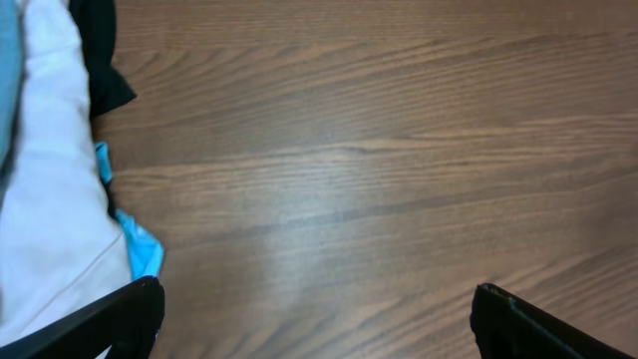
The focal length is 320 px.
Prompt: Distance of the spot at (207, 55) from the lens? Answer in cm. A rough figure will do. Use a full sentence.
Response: The camera sees the spot at (207, 55) at a depth of 34 centimetres.

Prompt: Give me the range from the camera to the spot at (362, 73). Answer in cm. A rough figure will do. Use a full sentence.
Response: The spot at (362, 73) appears at a camera distance of 37 centimetres.

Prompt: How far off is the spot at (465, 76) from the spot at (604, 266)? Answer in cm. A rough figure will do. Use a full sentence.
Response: The estimated distance from the spot at (465, 76) to the spot at (604, 266) is 27 centimetres.

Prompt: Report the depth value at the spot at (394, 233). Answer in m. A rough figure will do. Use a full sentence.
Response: The camera sees the spot at (394, 233) at a depth of 0.33 metres.

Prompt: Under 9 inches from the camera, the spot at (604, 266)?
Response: no

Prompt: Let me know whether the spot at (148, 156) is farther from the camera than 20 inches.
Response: no

